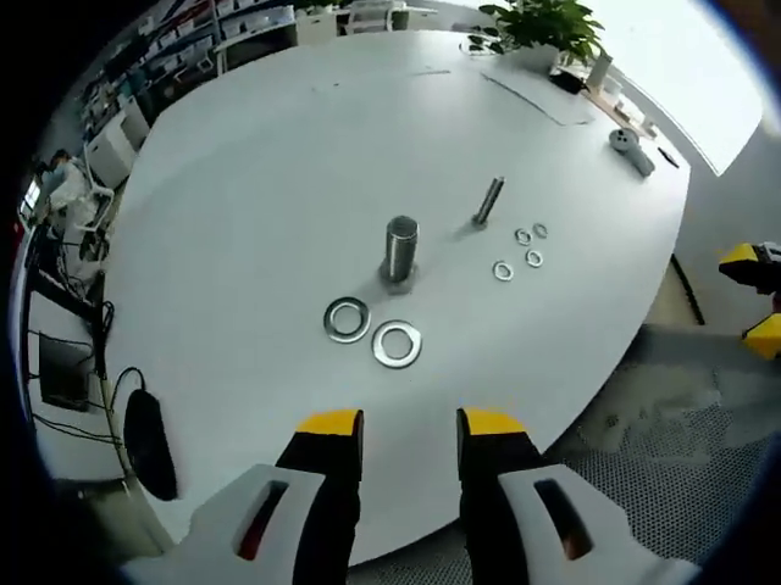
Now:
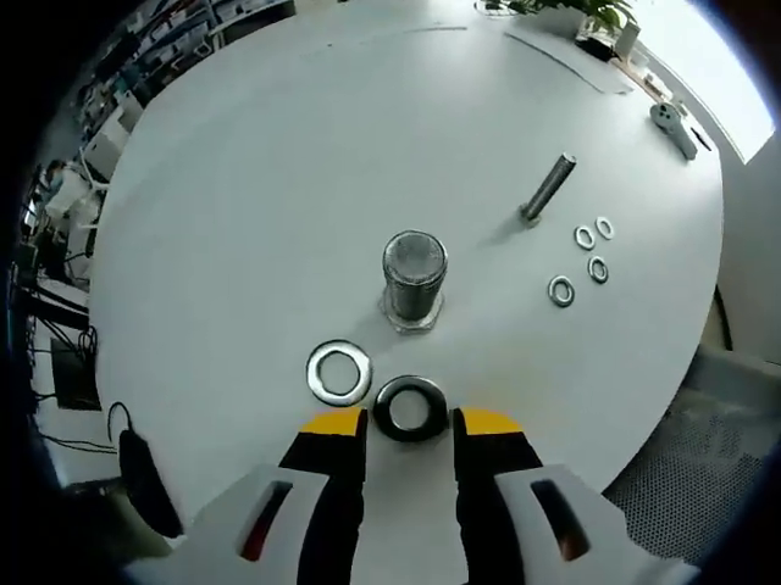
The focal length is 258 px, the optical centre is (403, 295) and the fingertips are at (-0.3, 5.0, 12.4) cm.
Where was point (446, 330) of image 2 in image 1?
[420, 292]
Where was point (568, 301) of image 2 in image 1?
[508, 279]
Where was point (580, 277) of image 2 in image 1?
[518, 263]
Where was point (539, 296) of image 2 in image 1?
[486, 274]
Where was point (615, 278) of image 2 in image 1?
[548, 265]
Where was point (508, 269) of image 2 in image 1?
[463, 256]
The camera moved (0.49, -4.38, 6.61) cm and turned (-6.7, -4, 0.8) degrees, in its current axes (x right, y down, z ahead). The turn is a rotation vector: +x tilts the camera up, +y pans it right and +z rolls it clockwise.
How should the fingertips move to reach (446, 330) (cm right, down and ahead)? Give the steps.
Match in image 1: (420, 292)
Lens distortion: small
With the camera's turn undone = (420, 292) rotated by (6.7, 4, -0.8) degrees = (438, 261)
Parallax in y = 261 - 330 = -69 px
Pixels from centre = 261 - 295 = -34 px
Depth = (focal length * move down - pixels from centre * move ahead) / parallax = (258 * (-4.38) - (-34) * 6.61) / (-69) = (-1130.04 - (-224.74)) / (-69) = -905.3 / (-69) = 13.1 cm
Right of the camera = (x - centre x) * depth / focal length = (446 - 403) * 13.1 / 258 = 2.2 cm
Down from the camera = (y - centre y) * depth / focal length = (330 - 295) * 13.1 / 258 = 1.8 cm
Offset = (right, down, depth) - fingertips = (2.2, 1.8, 13.1) - (-0.3, 5.0, 12.4) = (2.5, -3.2, 0.7) cm
Between the fingers? no
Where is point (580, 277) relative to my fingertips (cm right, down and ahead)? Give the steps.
Match in image 1: (518, 263)
Lens distortion: large, but it has little effect on this depth
With the camera's turn undone = (518, 263) rotated by (6.7, 4, -0.8) degrees = (543, 228)
Parallax in y = 228 - 277 = -49 px
Pixels from centre = 228 - 295 = -67 px
Depth = (focal length * move down - pixels from centre * move ahead) / parallax = (258 * (-4.38) - (-67) * 6.61) / (-49) = (-1130.04 - (-442.87)) / (-49) = -687.17 / (-49) = 14.0 cm
Right of the camera ≈ 11.6 cm
Down from the camera ≈ -1.2 cm
Offset = (right, down, depth) - fingertips = (11.6, -1.2, 14.0) - (-0.3, 5.0, 12.4) = (11.9, -6.2, 1.6) cm
Between the fingers? no
